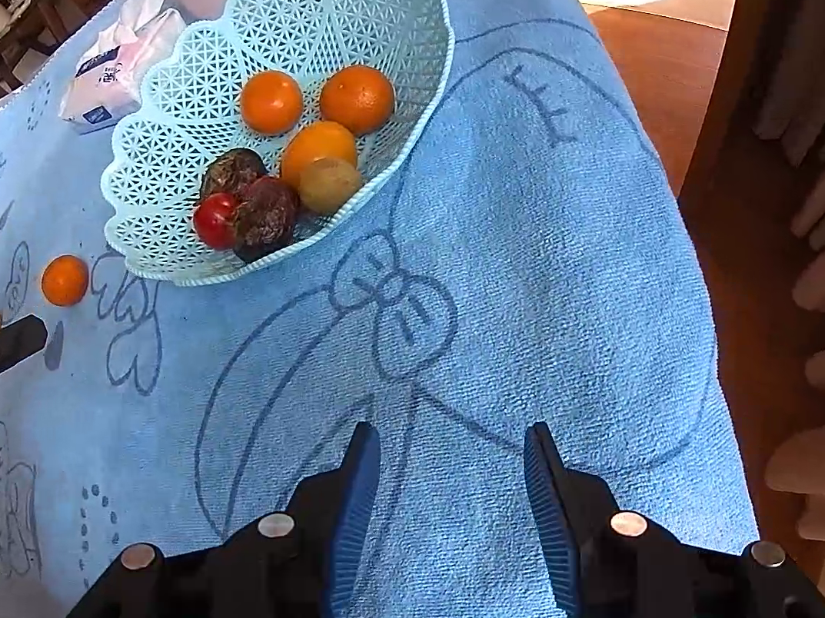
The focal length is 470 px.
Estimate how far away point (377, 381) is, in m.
0.197
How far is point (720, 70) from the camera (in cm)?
50.8
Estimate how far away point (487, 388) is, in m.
0.179
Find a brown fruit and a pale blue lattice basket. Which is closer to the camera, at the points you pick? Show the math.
Brown fruit: at (330, 181), depth: about 18.9 cm
Pale blue lattice basket: at (305, 24), depth: about 25.4 cm
Compare the depths: 18.9 < 25.4
Answer: brown fruit
